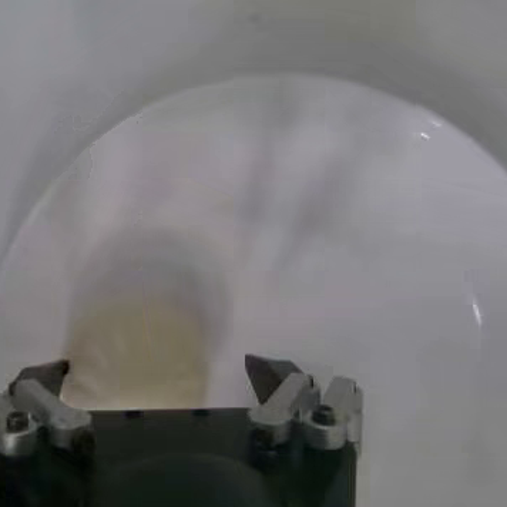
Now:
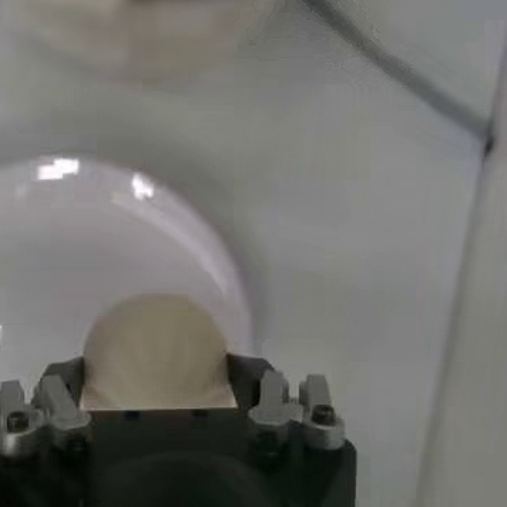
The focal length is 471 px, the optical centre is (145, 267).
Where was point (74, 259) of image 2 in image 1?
[286, 244]
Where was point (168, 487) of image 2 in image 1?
on the gripper
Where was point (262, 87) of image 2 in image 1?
out of view
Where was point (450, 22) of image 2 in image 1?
out of view
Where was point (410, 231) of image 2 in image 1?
out of view
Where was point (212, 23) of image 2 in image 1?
out of view
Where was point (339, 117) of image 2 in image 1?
out of view
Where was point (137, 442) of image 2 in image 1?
on the gripper
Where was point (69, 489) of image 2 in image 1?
on the gripper
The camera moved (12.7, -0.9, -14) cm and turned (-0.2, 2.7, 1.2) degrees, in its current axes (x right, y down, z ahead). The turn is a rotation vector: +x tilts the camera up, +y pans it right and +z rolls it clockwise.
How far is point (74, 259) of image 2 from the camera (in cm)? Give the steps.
Match in image 1: (286, 244)
Lens distortion: small
Corrected for the turn = (286, 244) rotated by (0.2, -2.7, -1.2) degrees = (262, 240)
Parallax in x = 262 - 74 = 188 px
Pixels from centre = 262 - 145 = 117 px
Depth = (focal length * move right - pixels from centre * move ahead) / parallax = (471 * 12.7 - 117 * (-14)) / 188 = (5981.7 - (-1638)) / 188 = 7619.7 / 188 = 40.5 cm
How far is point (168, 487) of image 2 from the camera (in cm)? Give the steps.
Match in image 1: it moves with the camera, so can't triangulate
Estimated depth ≈ 12.6 cm
